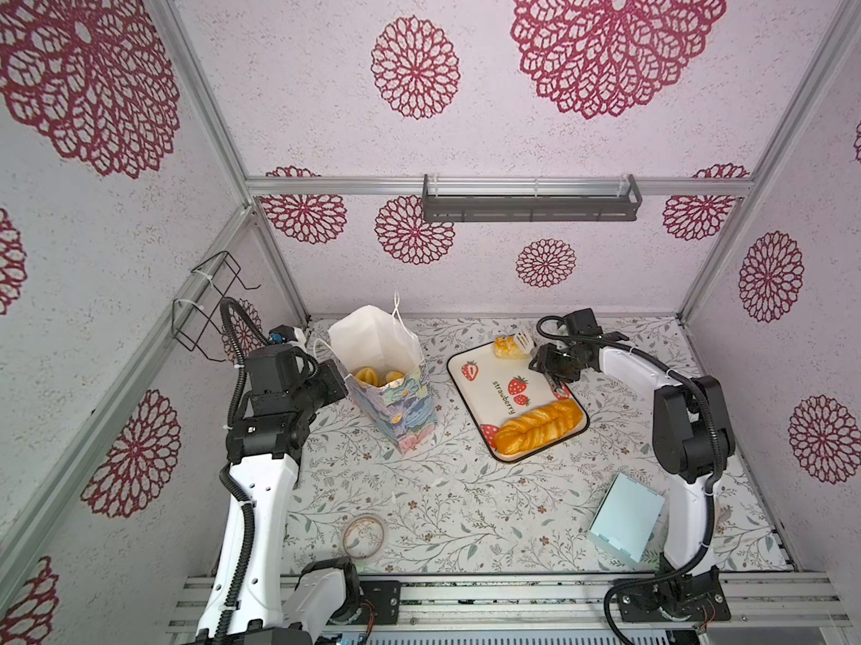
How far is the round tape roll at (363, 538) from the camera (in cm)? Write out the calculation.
Opposite edges: (342, 538), (384, 538)
True span ≈ 8.7 cm
Span in pixels = 384 - 342 = 42 px
Focal length ≈ 400 px
Depth = focal length · true span / span in pixels = 400 · 8.7 / 42 = 82.9 cm
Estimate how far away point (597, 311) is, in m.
1.287
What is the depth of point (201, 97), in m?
0.788
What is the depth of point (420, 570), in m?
0.796
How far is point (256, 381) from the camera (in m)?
0.532
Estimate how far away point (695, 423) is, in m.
0.591
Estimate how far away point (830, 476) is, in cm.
78.3
